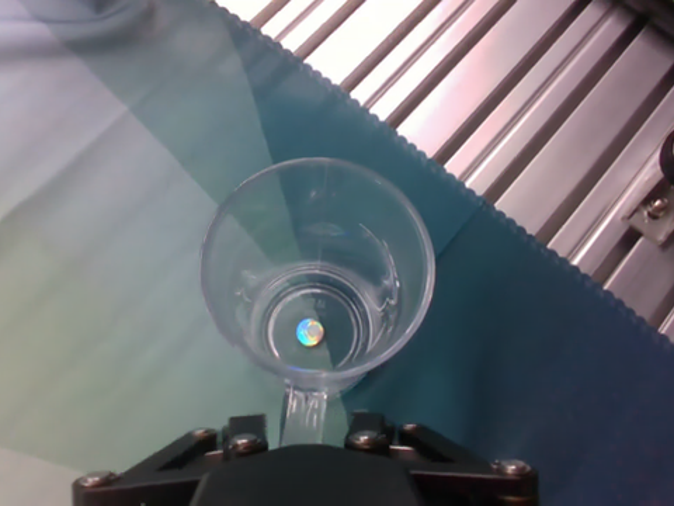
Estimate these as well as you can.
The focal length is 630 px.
> Is it the case that the spot at pixel (173, 242) is closer to the camera than the spot at pixel (493, 54)? Answer yes or no.
yes
> How far does the spot at pixel (559, 117) lie from the point of view of this shot? Tell me briefly.
That's 42.3cm.
> From where this photo was taken, how far away is the spot at pixel (542, 458)? Tell me briefly.
Looks like 34.9cm.
